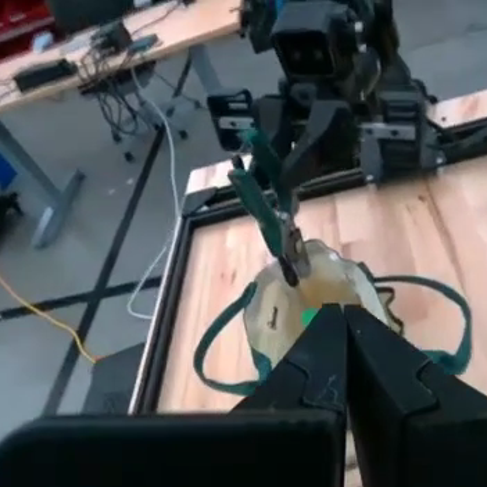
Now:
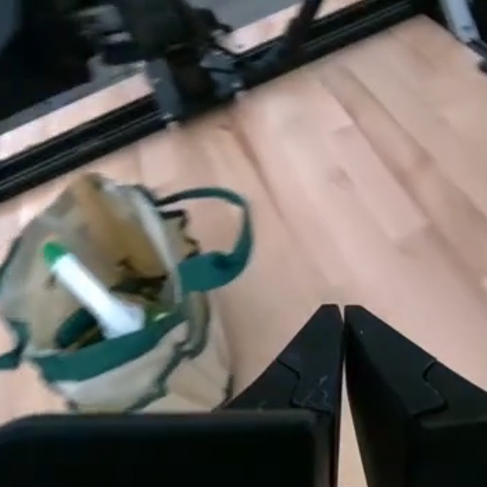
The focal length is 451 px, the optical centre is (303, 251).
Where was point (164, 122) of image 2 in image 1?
[365, 182]
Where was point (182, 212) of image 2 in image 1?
[391, 290]
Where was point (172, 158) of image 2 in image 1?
[367, 218]
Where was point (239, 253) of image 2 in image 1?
[462, 355]
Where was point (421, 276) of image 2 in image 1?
out of view
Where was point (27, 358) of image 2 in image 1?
hidden
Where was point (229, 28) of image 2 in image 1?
[435, 99]
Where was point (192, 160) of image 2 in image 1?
[385, 223]
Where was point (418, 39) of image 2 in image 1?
out of view
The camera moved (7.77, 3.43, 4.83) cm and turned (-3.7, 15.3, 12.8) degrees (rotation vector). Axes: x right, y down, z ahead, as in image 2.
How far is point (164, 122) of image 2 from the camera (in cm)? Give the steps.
Same point in image 1: (365, 182)
Lens distortion: small
Without the rotation = (365, 182) rotated by (3.7, -15.3, -12.8) degrees = (224, 153)
Shift in x = 224 - 164 = 60 px
Pixels from centre = 224 - 303 = -79 px
Depth = (focal length * move right - pixels from centre * move ahead) / shift = (451 * 7.77 - (-79) * 4.83) / 60 = (3504.27 - (-381.57)) / 60 = 3885.84 / 60 = 64.8 cm
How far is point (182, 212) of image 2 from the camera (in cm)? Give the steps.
Same point in image 1: (391, 290)
Lens distortion: small
Without the rotation = (391, 290) rotated by (3.7, -15.3, -12.8) degrees = (273, 254)
Shift in x = 273 - 182 = 91 px
Pixels from centre = 273 - 303 = -30 px
Depth = (focal length * move right - pixels from centre * move ahead) / shift = (451 * 7.77 - (-30) * 4.83) / 91 = (3504.27 - (-144.9)) / 91 = 3649.17 / 91 = 40.1 cm
